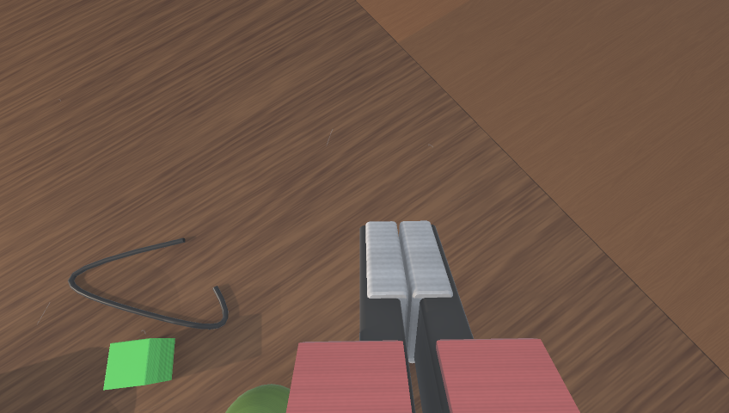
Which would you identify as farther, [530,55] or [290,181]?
[530,55]

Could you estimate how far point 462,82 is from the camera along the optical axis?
132.8 centimetres

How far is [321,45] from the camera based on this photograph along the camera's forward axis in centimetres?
35.1

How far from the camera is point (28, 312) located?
277mm

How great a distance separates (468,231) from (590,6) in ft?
5.433

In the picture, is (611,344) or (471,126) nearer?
(611,344)

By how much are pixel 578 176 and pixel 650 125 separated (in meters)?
0.336

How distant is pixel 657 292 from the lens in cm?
99.5

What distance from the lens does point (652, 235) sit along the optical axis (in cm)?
105.4

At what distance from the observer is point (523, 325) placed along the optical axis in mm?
238

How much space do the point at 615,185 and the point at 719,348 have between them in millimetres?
517

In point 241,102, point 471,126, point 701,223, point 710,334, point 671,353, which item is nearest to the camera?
point 671,353

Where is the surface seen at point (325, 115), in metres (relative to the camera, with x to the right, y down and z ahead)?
(-0.037, -0.085, 0.319)

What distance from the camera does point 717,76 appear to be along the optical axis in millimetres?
1232

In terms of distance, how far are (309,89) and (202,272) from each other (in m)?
0.194

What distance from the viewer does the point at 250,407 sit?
0.192 m

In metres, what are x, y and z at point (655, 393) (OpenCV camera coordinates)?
(0.187, 0.120, 0.217)
